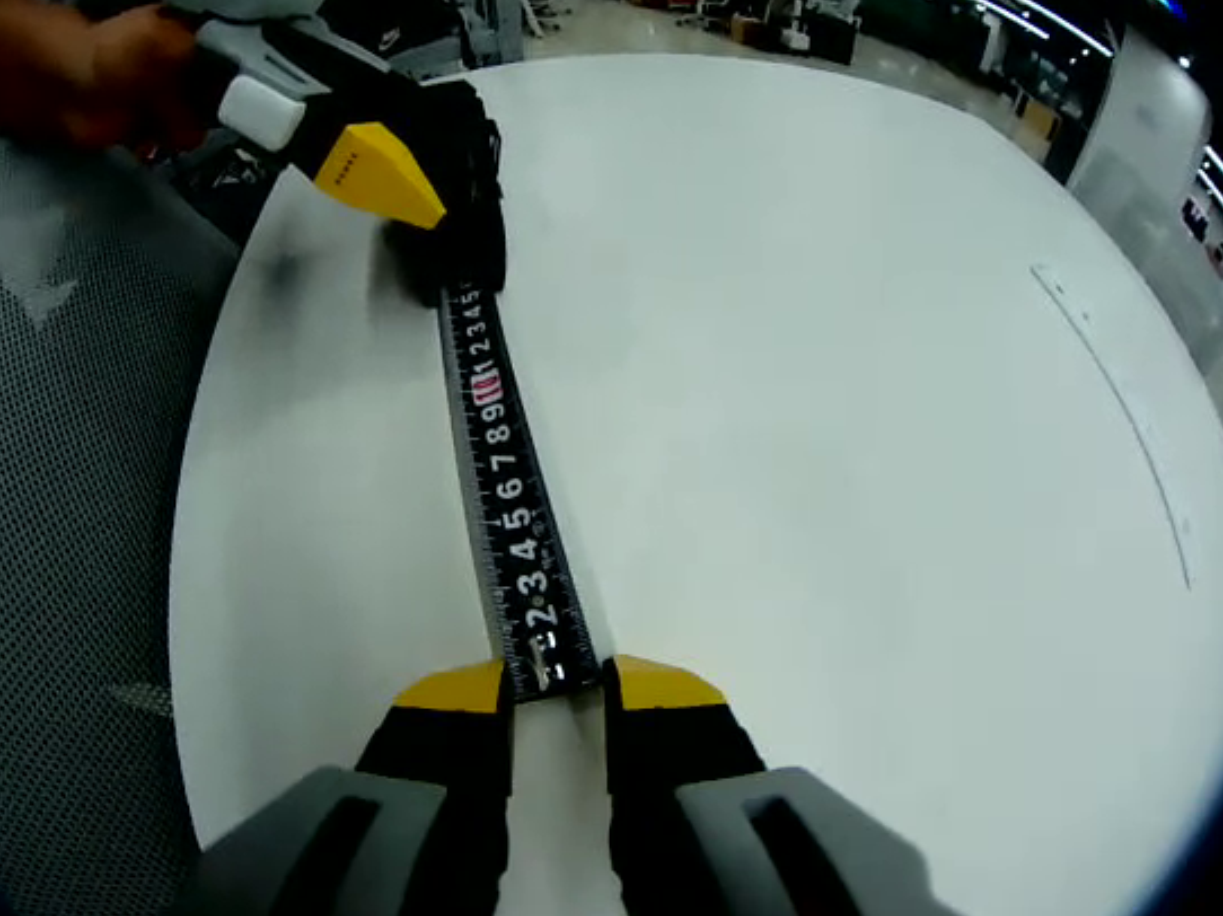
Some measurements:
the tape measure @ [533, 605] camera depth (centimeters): 12.2
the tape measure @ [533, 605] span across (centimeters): 2.4
